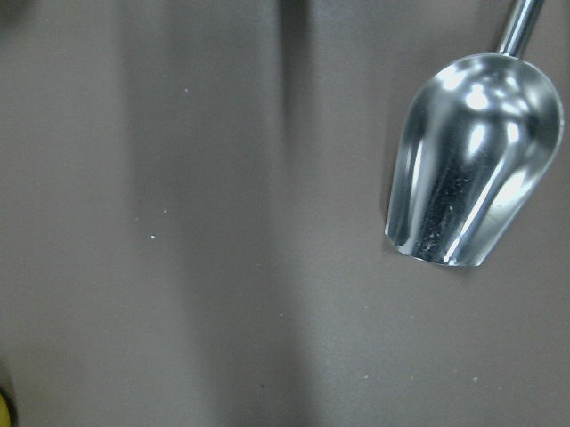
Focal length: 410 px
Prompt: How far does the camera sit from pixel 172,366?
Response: Pixel 172,366 sits 33.9 cm from the camera.

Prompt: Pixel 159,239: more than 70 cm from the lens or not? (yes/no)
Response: no

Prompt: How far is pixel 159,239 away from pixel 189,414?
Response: Taking depth into account, pixel 159,239 and pixel 189,414 are 14.7 cm apart.

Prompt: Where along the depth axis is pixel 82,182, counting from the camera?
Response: In camera coordinates, pixel 82,182 has a depth of 33.2 cm.

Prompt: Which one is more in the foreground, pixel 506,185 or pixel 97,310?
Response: Looking at pixel 506,185 and pixel 97,310, what sits nearer the lens is pixel 506,185.

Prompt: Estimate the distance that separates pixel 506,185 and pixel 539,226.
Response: The distance of pixel 506,185 from pixel 539,226 is about 5.7 cm.

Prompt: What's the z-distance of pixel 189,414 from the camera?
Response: The distance from the camera to pixel 189,414 is 34.1 cm.

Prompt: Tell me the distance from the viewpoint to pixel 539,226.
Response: From the lens, pixel 539,226 is about 30.4 cm away.

